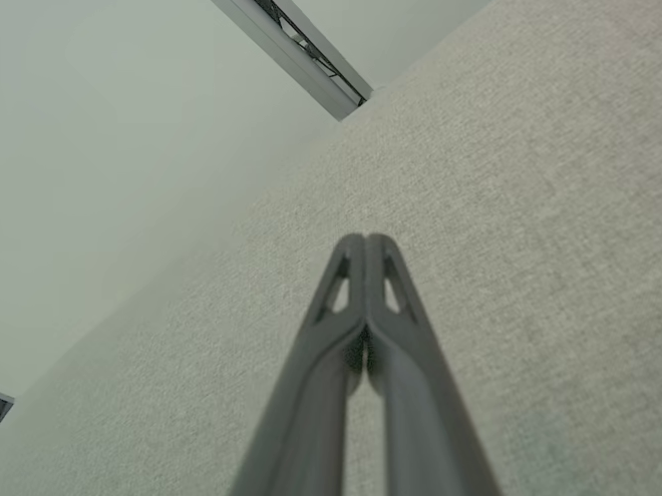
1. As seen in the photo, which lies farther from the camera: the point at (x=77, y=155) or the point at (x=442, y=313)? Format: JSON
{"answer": "point at (x=77, y=155)"}
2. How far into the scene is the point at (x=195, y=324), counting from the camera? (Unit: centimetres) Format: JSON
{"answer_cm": 36.4}
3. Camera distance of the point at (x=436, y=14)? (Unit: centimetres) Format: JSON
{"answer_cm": 62.3}
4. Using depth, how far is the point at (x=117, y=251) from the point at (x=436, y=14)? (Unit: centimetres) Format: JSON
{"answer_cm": 63.8}
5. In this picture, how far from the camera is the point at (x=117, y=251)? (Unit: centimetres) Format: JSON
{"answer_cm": 87.1}
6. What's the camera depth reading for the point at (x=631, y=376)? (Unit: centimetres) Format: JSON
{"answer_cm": 13.3}
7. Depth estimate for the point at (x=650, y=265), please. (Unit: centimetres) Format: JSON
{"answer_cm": 14.4}
